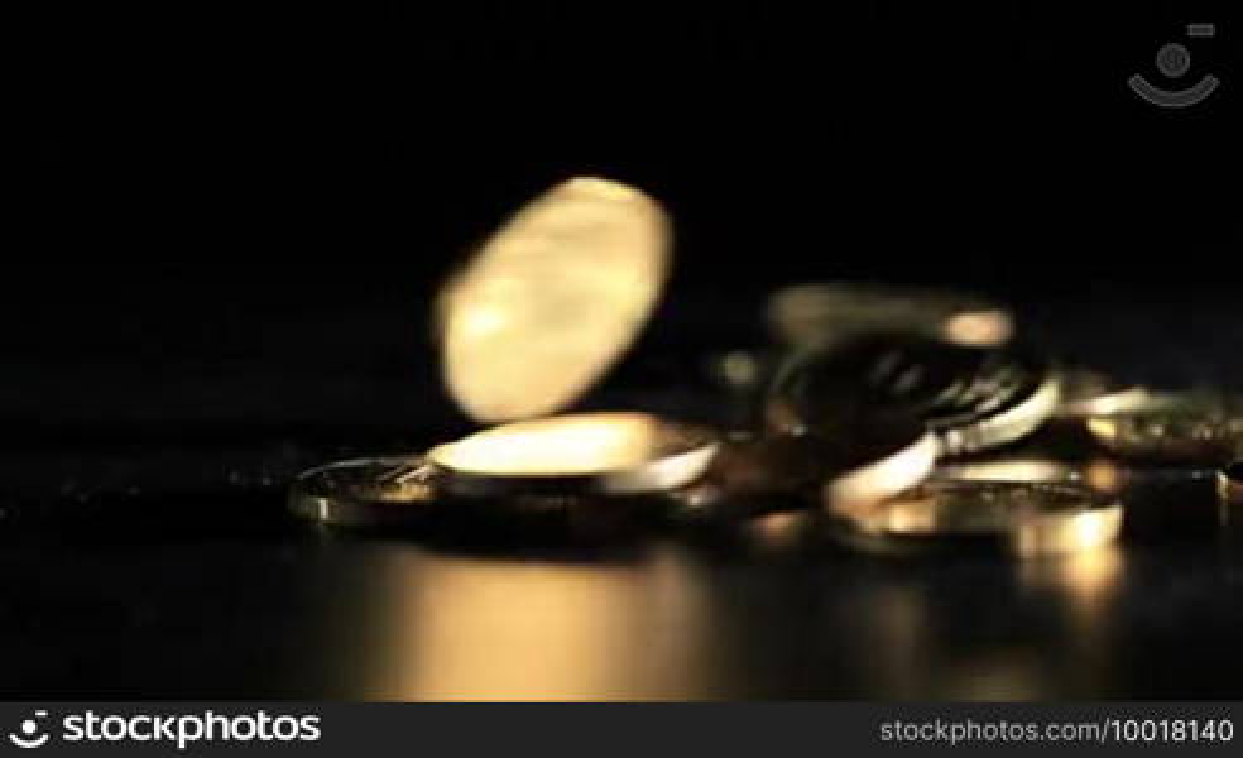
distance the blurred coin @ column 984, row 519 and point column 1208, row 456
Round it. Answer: 5 centimeters
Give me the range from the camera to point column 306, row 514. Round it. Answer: 25 centimeters
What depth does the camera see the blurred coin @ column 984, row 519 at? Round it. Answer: 24 centimeters
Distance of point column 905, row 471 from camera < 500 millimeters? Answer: yes
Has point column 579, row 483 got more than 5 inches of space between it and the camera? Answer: yes
